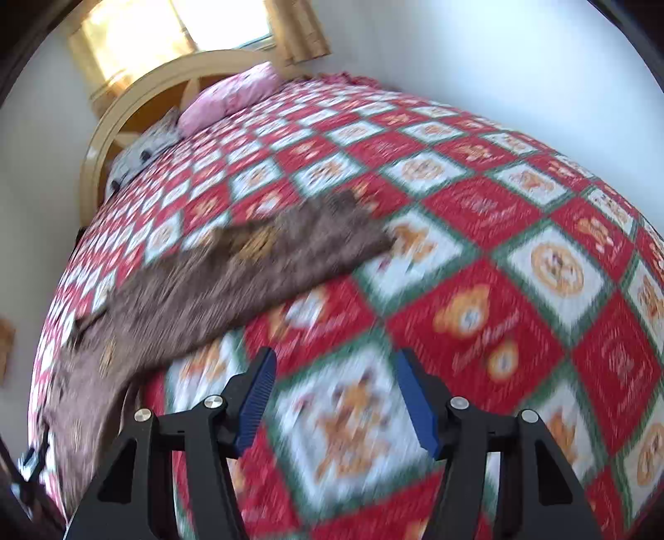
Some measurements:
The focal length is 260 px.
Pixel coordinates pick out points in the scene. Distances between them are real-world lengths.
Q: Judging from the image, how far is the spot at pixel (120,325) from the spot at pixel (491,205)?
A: Approx. 46.0 centimeters
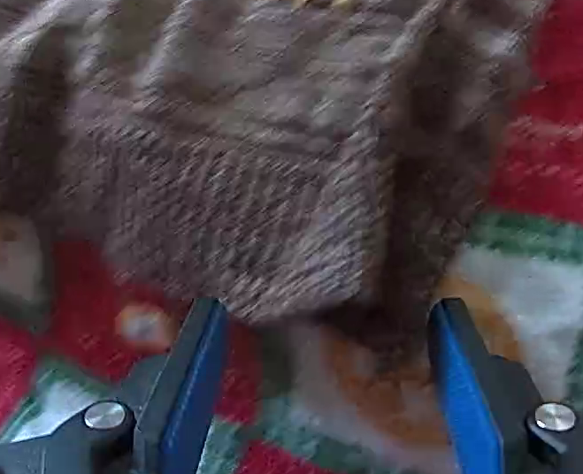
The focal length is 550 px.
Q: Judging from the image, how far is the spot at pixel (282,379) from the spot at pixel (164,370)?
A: Approx. 7.1 centimeters
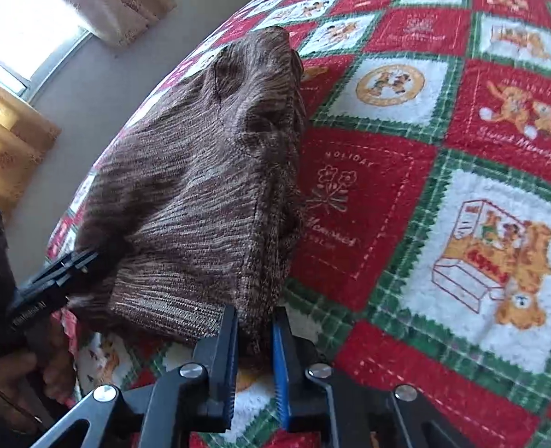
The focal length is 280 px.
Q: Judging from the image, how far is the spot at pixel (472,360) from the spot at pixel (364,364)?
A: Approx. 4.4 centimeters
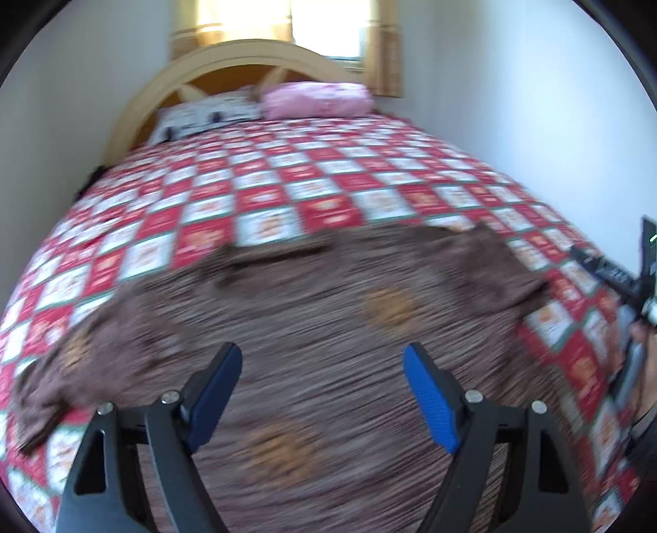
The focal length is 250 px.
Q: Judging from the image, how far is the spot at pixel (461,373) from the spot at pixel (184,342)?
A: Approx. 24.7 centimeters
